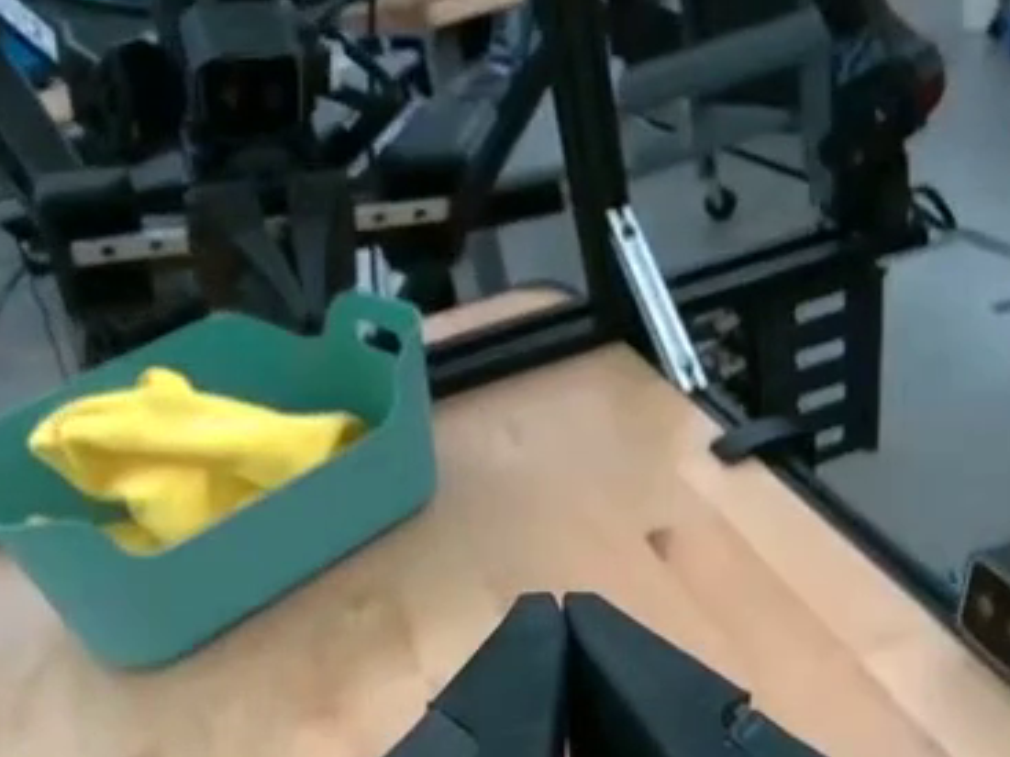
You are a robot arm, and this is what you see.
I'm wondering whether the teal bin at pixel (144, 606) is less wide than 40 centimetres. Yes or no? yes
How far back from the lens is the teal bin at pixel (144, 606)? approximately 48.8 centimetres
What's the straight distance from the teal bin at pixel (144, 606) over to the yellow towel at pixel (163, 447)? approximately 9.7 centimetres
